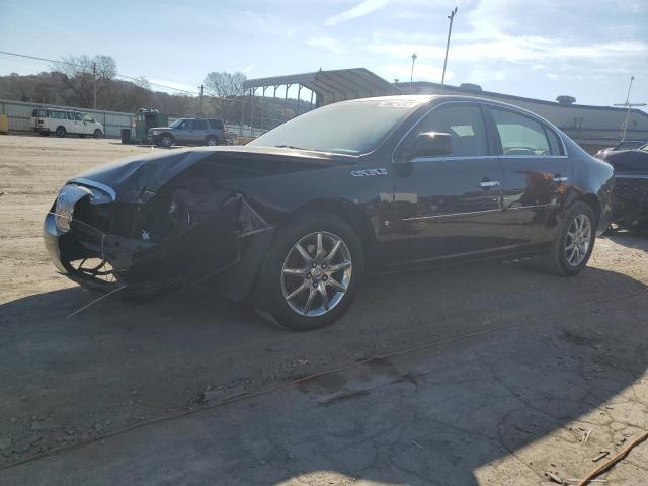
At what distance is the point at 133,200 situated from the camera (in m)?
3.07

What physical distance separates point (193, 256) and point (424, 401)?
1.58 m

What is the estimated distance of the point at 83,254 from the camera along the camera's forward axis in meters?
3.42

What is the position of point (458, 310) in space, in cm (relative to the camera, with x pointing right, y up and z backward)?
(112, -56, -430)

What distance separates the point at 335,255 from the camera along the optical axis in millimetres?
3629

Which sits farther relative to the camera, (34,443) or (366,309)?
(366,309)

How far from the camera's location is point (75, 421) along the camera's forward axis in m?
2.42

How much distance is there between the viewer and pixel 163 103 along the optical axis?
72.5m

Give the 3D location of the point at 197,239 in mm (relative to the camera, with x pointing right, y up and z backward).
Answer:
(-757, 21, -3078)

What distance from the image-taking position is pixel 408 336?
12.1ft

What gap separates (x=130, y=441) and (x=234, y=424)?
47 centimetres

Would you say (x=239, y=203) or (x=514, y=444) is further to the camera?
(x=239, y=203)

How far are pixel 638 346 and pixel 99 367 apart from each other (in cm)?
371

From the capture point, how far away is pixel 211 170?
318 centimetres

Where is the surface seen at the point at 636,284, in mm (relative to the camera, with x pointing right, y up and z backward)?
(3372, -443, -5531)

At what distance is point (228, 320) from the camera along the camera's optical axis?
12.2ft

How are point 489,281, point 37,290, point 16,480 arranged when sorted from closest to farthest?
point 16,480, point 37,290, point 489,281

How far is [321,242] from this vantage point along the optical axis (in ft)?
11.5

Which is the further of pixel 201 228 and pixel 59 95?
pixel 59 95

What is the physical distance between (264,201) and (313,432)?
1.46 metres

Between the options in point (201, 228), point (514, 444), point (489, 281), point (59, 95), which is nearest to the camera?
point (514, 444)

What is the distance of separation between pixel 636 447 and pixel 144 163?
3.15 m

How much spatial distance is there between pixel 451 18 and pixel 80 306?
3449cm
